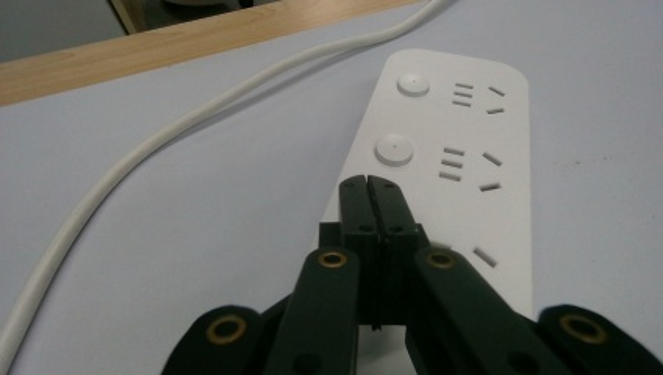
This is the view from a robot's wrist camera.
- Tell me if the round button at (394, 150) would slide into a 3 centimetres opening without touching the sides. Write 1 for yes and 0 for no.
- 1
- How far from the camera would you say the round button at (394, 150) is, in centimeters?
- approximately 12.9 centimetres
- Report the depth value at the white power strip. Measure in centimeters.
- approximately 13.5 centimetres
